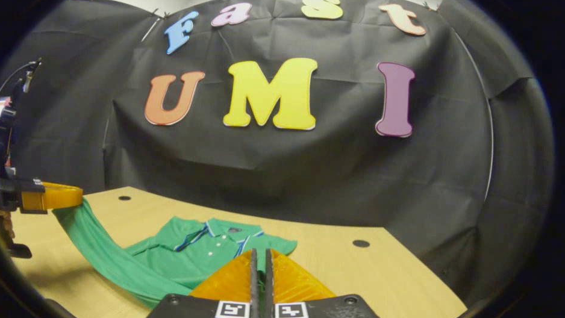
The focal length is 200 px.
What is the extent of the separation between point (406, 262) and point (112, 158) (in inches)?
52.09

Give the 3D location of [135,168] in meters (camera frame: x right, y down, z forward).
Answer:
(-0.722, 0.045, 0.751)

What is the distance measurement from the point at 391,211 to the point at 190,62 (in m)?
1.116

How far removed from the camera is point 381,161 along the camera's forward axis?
23.37 inches

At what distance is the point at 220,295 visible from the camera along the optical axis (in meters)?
0.069

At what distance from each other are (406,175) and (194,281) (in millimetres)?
696

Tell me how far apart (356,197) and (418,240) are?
32.3cm

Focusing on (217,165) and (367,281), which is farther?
(217,165)

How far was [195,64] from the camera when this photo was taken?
0.734 meters

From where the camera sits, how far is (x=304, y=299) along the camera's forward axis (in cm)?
7.0

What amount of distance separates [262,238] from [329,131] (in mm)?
419

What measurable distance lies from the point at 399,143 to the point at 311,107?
1.098 feet

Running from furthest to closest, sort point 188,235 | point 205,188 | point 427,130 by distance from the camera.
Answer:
point 205,188, point 427,130, point 188,235

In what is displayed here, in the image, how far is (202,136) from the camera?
2.276 feet

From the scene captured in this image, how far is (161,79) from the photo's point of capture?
0.749 meters

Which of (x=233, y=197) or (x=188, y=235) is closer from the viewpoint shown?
(x=188, y=235)

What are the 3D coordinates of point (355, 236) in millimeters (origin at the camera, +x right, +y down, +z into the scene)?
(233, 271, 530)

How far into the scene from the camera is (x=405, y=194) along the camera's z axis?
0.572 m

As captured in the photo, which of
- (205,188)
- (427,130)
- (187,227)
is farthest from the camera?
(205,188)

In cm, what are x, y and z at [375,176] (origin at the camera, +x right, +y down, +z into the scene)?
(31.9, 6.5, 60.3)

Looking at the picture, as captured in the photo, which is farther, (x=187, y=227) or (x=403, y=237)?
(x=403, y=237)

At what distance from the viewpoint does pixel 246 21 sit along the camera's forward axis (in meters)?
0.690

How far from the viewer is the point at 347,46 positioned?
60.8 cm
